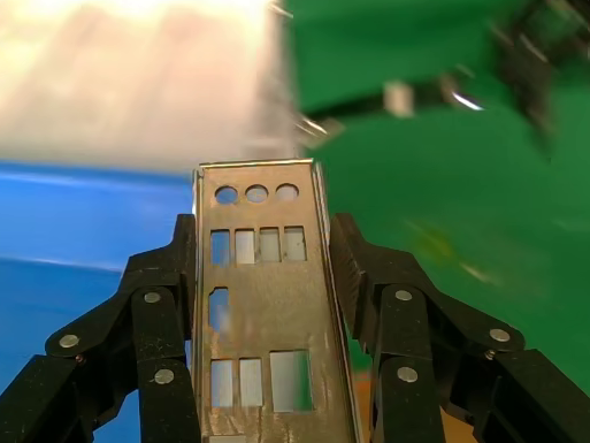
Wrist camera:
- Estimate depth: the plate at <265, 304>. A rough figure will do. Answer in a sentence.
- The plate at <265, 304> is at a depth of 15 centimeters.
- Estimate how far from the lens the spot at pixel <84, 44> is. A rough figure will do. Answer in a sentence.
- The spot at pixel <84, 44> has a depth from the camera of 41 centimeters.
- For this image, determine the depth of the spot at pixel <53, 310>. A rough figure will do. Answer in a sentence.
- The spot at pixel <53, 310> is at a depth of 24 centimeters.
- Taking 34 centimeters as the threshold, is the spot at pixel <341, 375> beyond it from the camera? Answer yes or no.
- no
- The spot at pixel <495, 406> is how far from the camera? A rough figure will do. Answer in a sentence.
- The estimated depth of the spot at pixel <495, 406> from the camera is 10 centimeters.
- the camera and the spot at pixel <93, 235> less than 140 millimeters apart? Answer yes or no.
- no
